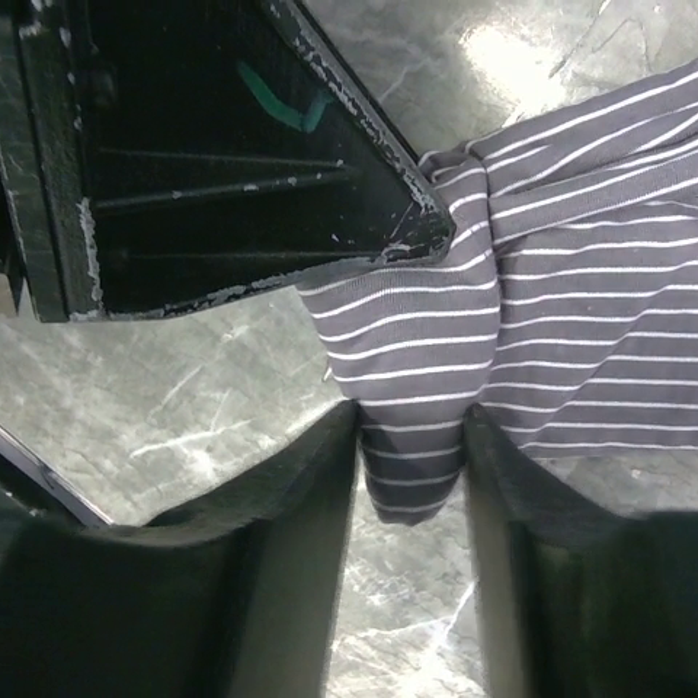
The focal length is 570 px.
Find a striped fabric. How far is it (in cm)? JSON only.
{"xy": [659, 279], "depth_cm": 14.4}
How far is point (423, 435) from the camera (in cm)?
14.4
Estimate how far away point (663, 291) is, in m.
0.145
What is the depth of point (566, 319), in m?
0.148
